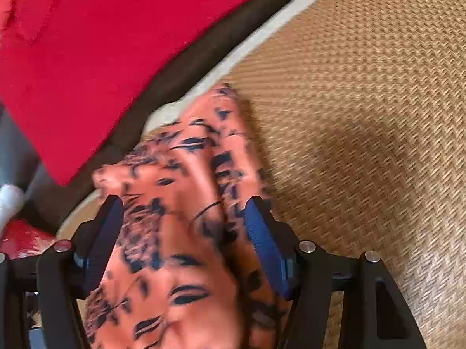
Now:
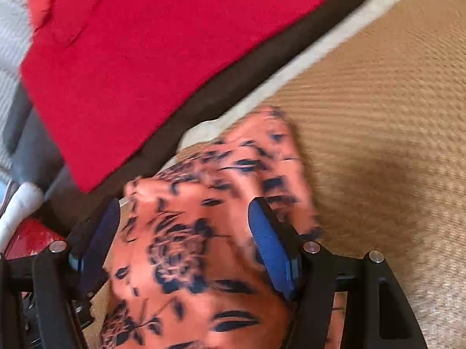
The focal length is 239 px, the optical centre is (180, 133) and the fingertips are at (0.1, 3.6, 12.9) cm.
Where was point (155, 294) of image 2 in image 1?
[124, 275]
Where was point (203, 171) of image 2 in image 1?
[158, 153]
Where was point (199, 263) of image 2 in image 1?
[155, 241]
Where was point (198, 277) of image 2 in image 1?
[156, 254]
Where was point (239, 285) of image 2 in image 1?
[190, 258]
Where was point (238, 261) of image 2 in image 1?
[188, 236]
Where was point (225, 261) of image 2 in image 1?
[177, 236]
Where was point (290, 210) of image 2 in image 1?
[238, 184]
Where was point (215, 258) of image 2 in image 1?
[168, 234]
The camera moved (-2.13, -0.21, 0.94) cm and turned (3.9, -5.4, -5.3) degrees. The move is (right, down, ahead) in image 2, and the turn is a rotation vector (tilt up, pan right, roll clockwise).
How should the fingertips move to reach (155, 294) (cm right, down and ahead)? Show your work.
Same point in image 1: (124, 275)
Lens distortion: too large to triangulate
Depth by eye ≈ 14.8 cm
Right of the camera ≈ -1.9 cm
Down from the camera ≈ 12.0 cm
From the fingertips = (right, down, depth) − fingertips = (-1.9, 12.0, 14.8) − (0.1, 3.6, 12.9) = (-2.0, 8.4, 1.9) cm
Is that point where the fingertips would close? no
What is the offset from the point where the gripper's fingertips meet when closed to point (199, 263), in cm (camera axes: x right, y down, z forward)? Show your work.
Same point in image 1: (155, 241)
Lens distortion: too large to triangulate
Depth by eye ≈ 13.9 cm
Right of the camera ≈ 1.2 cm
Down from the camera ≈ 8.5 cm
From the fingertips = (right, down, depth) − fingertips = (1.2, 8.5, 13.9) − (0.1, 3.6, 12.9) = (1.1, 4.9, 1.0) cm
Is that point where the fingertips would close? no
